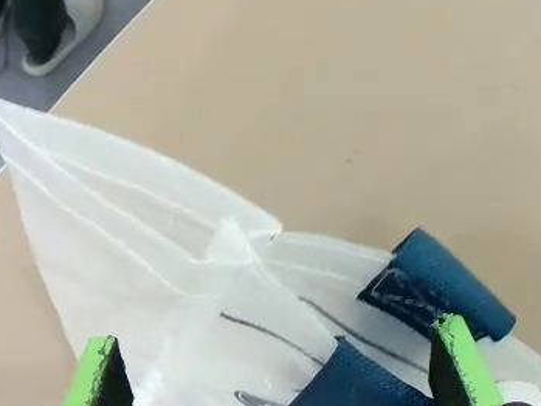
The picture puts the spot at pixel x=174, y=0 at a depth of 17.7 inches.
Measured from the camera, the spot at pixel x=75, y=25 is 54.3 inches away.
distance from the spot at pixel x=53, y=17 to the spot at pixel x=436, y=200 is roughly 43.2 inches
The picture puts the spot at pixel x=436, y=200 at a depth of 17.5 inches.
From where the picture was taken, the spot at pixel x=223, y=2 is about 18.1 inches away.
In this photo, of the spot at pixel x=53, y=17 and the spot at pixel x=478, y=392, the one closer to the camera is the spot at pixel x=478, y=392.
